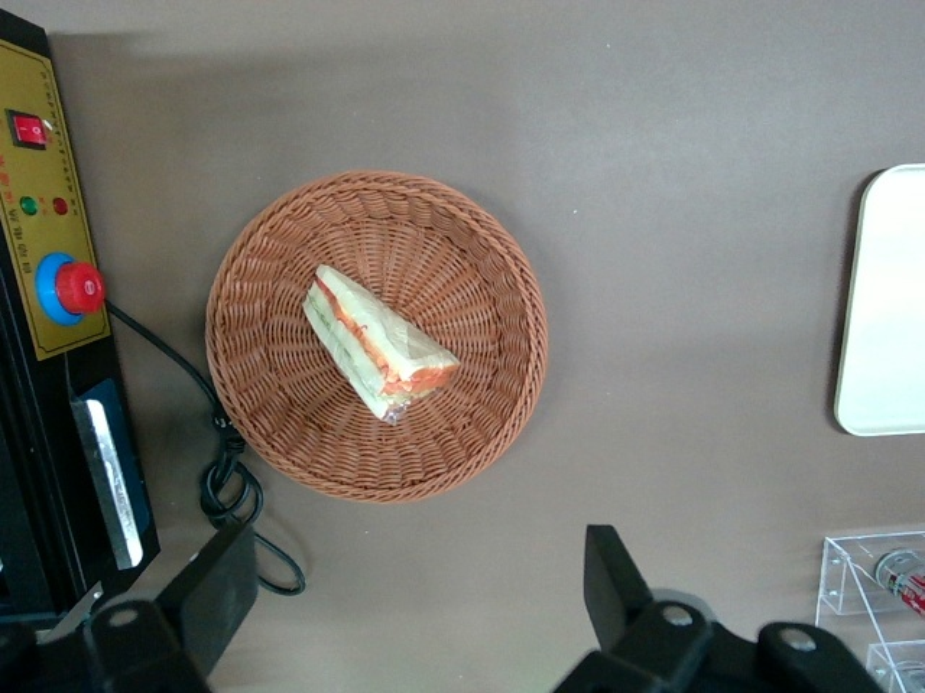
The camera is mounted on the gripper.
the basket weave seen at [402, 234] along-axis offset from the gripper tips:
35.8cm
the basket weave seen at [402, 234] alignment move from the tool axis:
Left: 4.3cm and up: 10.1cm
